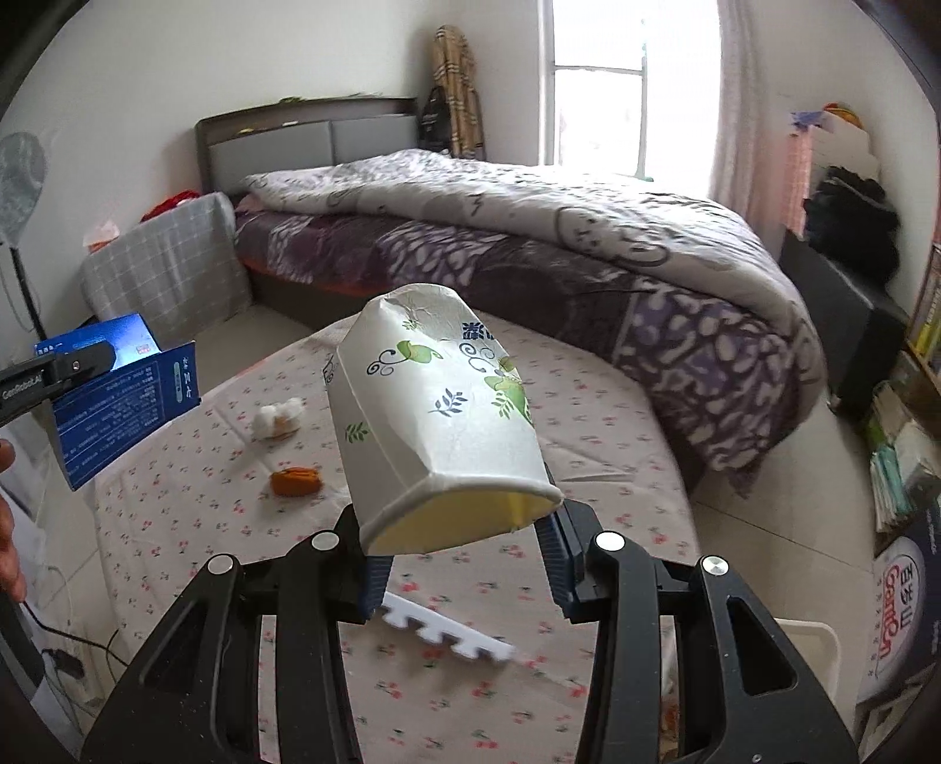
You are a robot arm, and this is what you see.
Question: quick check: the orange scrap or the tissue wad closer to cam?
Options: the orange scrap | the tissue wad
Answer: the orange scrap

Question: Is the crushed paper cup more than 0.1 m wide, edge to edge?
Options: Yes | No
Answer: No

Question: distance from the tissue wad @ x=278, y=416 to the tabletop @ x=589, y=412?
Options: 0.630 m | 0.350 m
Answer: 0.350 m

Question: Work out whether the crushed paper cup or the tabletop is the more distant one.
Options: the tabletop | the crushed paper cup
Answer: the tabletop

